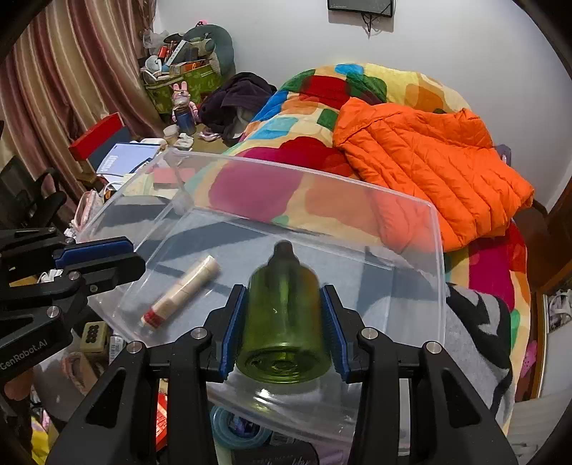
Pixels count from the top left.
Prompt: How far is the orange jacket at 429,160 beyond the spot at 161,370 as seen from the camera?
Response: ~25.8 cm

Prompt: Judging by depth only, is the spot at 178,136 nearer to the viewer than the green bottle at 282,318?
Response: no

Prompt: Distance from the spot at 371,255 to the green bottle at 282,318?
Response: ~13.5 cm

Prompt: how far away is the spot at 373,339 from the camera in this shot
Response: ~7.2 cm

Prompt: Can you tell me which is farther away, the spot at 305,194 or the spot at 253,48?
Response: the spot at 253,48

